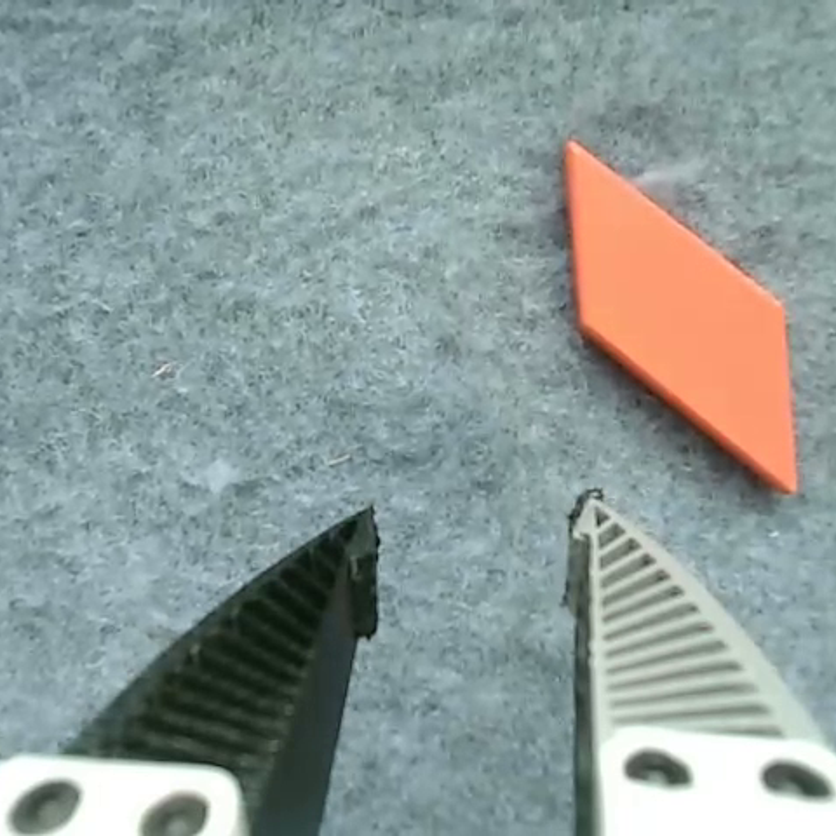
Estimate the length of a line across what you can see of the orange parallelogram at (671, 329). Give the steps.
Real size ≈ 2.5 cm
Endpoints: (636, 374), (727, 260)
Size in the image = √((727 − 636)² + (374 − 260)²) = 146 px
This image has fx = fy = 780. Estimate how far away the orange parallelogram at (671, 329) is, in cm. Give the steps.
Distance = focal length × real size ÷ size in the image = 780 × 2.5 ÷ 146 = 13.4 cm
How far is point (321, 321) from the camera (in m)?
0.156
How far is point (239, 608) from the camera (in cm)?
10.2
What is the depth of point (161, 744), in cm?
8.0
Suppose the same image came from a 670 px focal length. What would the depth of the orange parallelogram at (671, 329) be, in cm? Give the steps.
Distance = focal length × real size ÷ size in the image = 670 × 2.5 ÷ 146 = 11.5 cm
